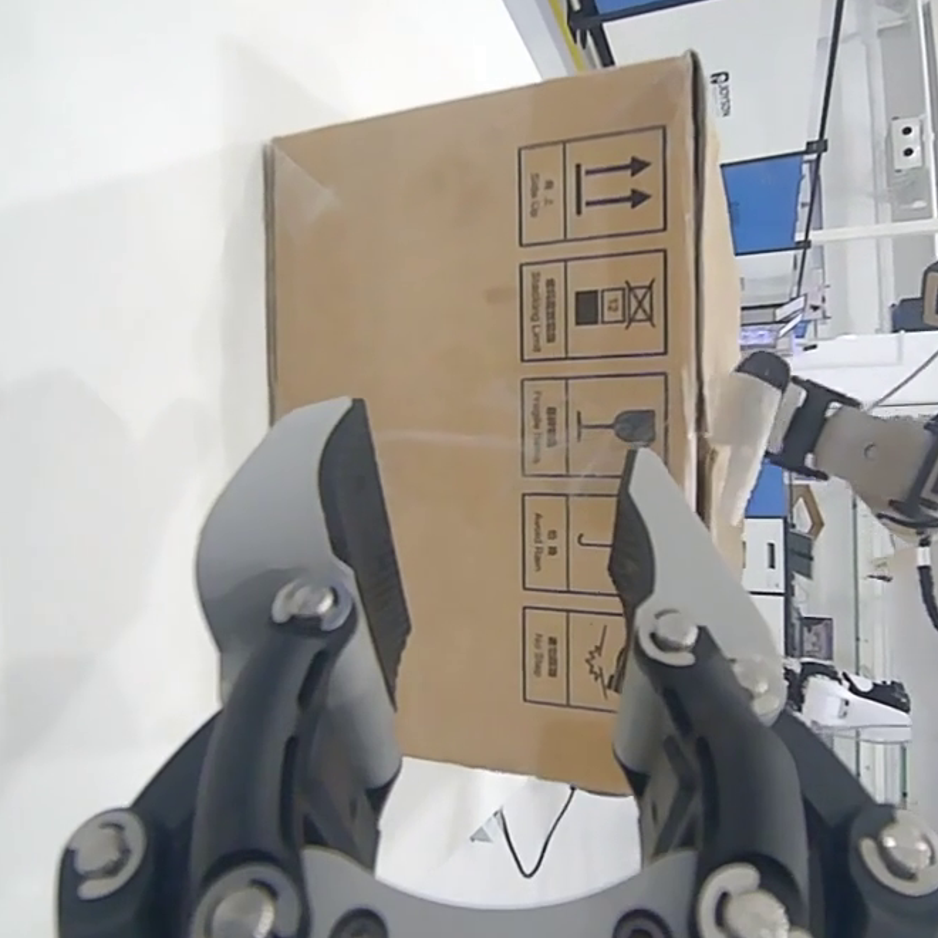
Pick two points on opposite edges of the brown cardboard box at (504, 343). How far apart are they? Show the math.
True size ~ 23.2 cm
Endpoints: (463, 101), (581, 784)
Size in pixels = sqrt((581 - 463)**2 + (784 - 101)**2) = 693 px
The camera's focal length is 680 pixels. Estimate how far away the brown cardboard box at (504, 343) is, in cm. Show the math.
Depth = focal length * true size / size in pixels = 680 * 23.2 / 693 = 22.8 cm
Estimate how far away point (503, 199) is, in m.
0.222
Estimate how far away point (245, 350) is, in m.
0.252
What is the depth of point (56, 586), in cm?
18.4
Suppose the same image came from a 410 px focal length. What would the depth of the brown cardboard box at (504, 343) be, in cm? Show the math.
Depth = focal length * true size / size in pixels = 410 * 23.2 / 693 = 13.7 cm
